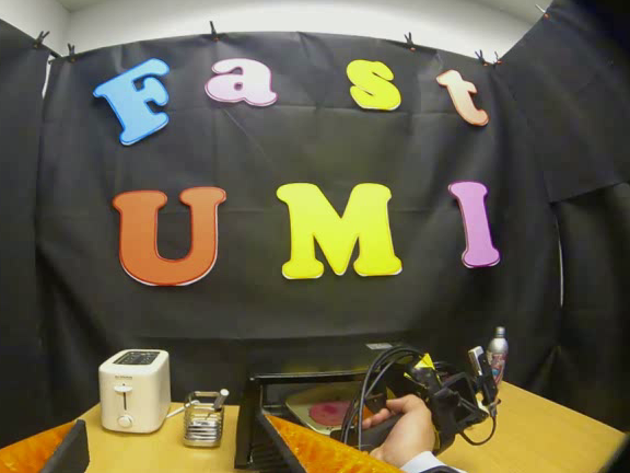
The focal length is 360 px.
How far is the spot at pixel <189, 129> from me, looking through this camera?
approx. 912 millimetres
Checking: how far is the white toaster located at <135, 389> from my camera right now?
approx. 481 millimetres
Give the depth of the spot at pixel <361, 249> relative to the camera.
approx. 923 millimetres
Please report the distance between the lens and the spot at pixel <225, 318>.
approx. 808 millimetres
Along the viewing direction, how far away is the spot at pixel <260, 273>?
approx. 855 millimetres
Depth reading at the spot at pixel <216, 267>?
approx. 834 millimetres
What is the true 3D distance from the white toaster located at <135, 389> to the spot at pixel <225, 318>?
approx. 344 millimetres
What's the depth of the spot at pixel <331, 376> in this frame?
approx. 444 millimetres
